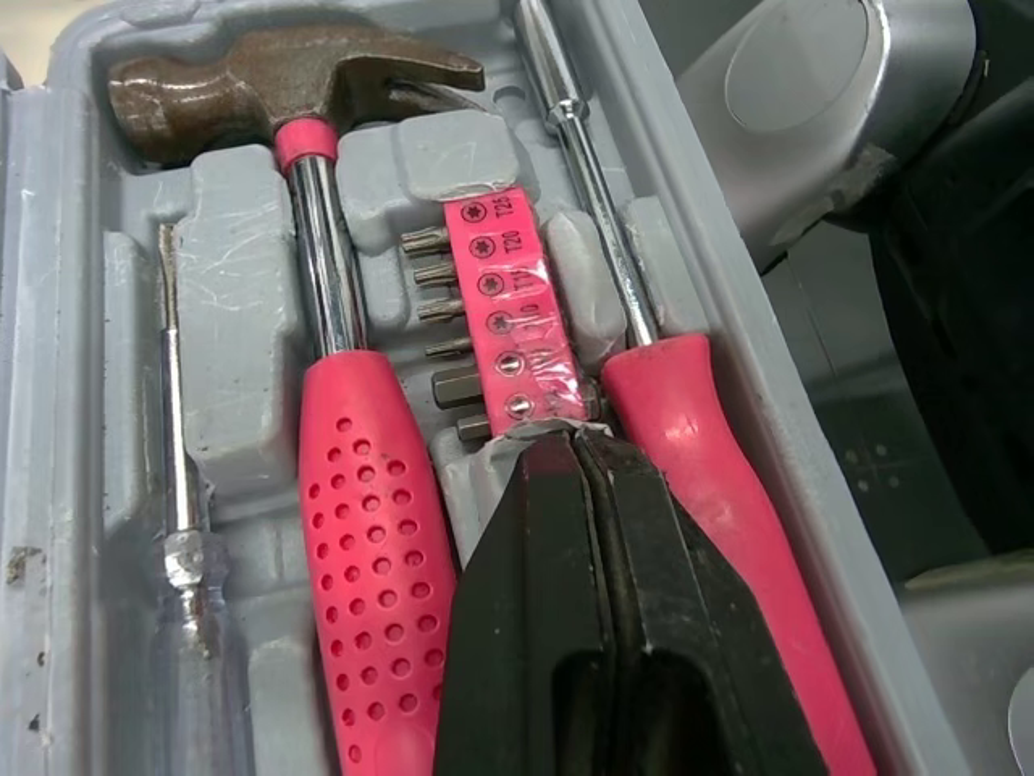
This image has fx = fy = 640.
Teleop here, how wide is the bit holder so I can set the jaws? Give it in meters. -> 0.016 meters
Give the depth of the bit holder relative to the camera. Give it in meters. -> 0.109 meters
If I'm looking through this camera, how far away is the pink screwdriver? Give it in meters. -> 0.097 meters
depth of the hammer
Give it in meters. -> 0.114 meters
